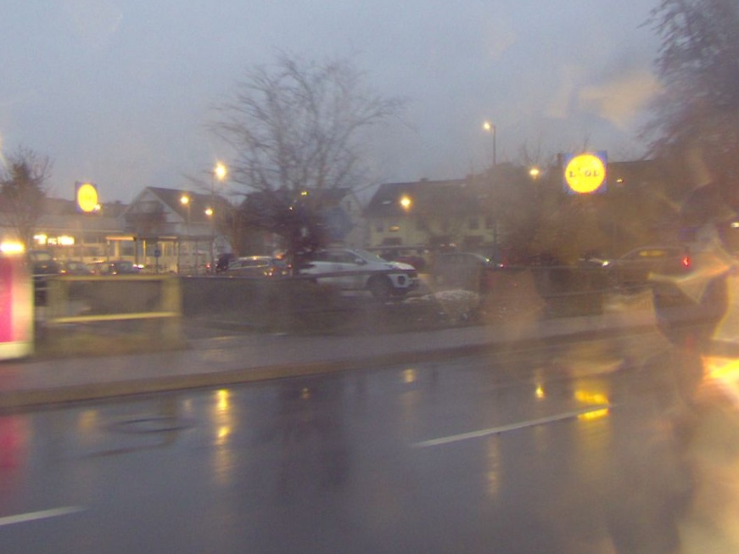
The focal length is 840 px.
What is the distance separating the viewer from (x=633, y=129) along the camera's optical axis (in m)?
50.8

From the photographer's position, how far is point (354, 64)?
23.6 metres

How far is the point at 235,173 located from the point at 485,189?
1734 centimetres

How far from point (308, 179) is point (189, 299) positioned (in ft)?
19.5

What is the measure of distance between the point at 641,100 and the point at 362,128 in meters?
33.2

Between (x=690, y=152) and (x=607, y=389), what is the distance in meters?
43.2

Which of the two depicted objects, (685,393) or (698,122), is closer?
(685,393)

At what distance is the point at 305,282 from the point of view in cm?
2353

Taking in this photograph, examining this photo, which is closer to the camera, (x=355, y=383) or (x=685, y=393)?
(x=685, y=393)

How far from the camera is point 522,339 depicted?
49.3 ft

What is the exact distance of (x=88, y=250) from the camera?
38566 millimetres

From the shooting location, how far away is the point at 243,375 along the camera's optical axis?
1033 centimetres

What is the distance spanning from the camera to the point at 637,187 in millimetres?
49449

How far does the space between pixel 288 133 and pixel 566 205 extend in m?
18.3

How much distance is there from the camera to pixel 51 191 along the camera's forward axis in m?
33.9

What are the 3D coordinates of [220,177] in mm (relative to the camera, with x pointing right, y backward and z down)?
(-4028, -22006, -2546)

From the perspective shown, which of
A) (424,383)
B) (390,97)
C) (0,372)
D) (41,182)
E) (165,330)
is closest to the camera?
(0,372)

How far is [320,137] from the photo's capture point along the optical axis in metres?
22.5

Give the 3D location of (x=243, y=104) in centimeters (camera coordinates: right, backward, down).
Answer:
(-363, -2344, -474)

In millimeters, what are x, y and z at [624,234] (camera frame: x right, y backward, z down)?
(14551, -51563, -2445)

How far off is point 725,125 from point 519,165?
1898 cm

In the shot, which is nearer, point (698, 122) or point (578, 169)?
point (578, 169)

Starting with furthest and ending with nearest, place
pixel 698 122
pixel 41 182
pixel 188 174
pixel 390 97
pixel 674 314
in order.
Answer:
1. pixel 698 122
2. pixel 41 182
3. pixel 390 97
4. pixel 188 174
5. pixel 674 314
